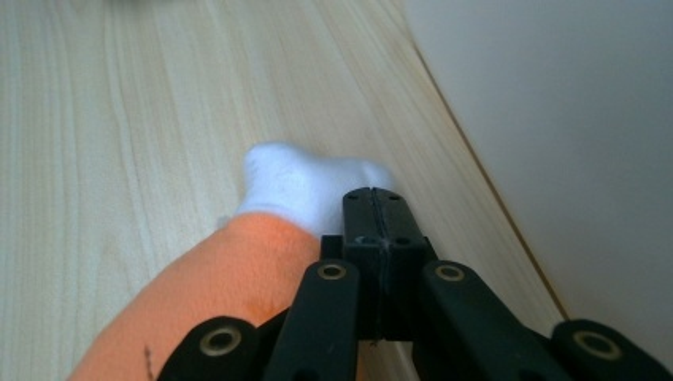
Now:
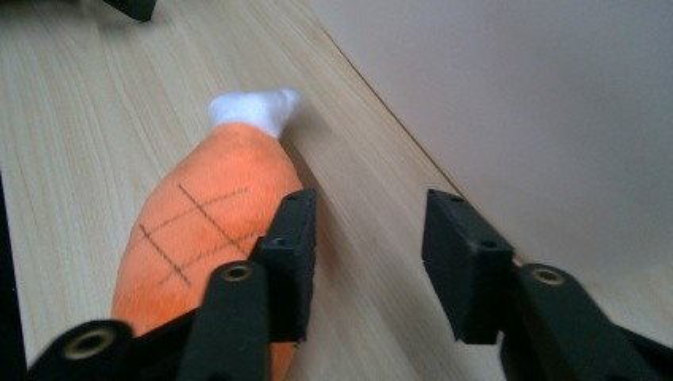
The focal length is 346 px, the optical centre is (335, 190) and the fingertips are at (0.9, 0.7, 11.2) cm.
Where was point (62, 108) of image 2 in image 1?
[32, 100]
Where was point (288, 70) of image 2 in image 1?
[350, 98]
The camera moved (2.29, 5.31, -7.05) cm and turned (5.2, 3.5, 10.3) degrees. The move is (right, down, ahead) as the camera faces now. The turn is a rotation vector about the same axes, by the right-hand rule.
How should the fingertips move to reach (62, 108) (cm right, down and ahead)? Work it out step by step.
In image 1: (32, 100)
Lens distortion: small
With the camera's turn undone = (32, 100) rotated by (-5.2, -3.5, -10.3) degrees = (-12, 188)
Parallax in y = 188 − 108 = 80 px
Pixels from centre = 188 − 190 = -2 px
Depth = (focal length × move down − pixels from centre × move ahead) ÷ parallax = (346 × 5.31 − (-2) × (-7.05)) ÷ 80 = (1837.26 − 14.1) ÷ 80 = 1823.16 ÷ 80 = 22.8 cm
Right of the camera ≈ -18.2 cm
Down from the camera ≈ -5.5 cm
Offset = (right, down, depth) − fingertips = (-18.2, -5.5, 22.8) − (0.9, 0.7, 11.2) = (-19.1, -6.2, 11.6) cm
Between the fingers? no
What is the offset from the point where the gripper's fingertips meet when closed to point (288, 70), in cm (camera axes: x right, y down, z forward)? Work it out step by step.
In image 1: (350, 98)
Lens distortion: small
With the camera's turn undone = (350, 98) rotated by (-5.2, -3.5, -10.3) degrees = (315, 131)
Parallax in y = 131 − 70 = 61 px
Pixels from centre = 131 − 190 = -59 px
Depth = (focal length × move down − pixels from centre × move ahead) ÷ parallax = (346 × 5.31 − (-59) × (-7.05)) ÷ 61 = (1837.26 − 415.95) ÷ 61 = 1421.31 ÷ 61 = 23.3 cm
Right of the camera = (x − centre x) × depth ÷ focal length = (288 − 335) × 23.3 ÷ 346 = -3.2 cm
Down from the camera = (y − centre y) × depth ÷ focal length = (70 − 190) × 23.3 ÷ 346 = -8.1 cm
Offset = (right, down, depth) − fingertips = (-3.2, -8.1, 23.3) − (0.9, 0.7, 11.2) = (-4.1, -8.8, 12.1) cm
Between the fingers? no
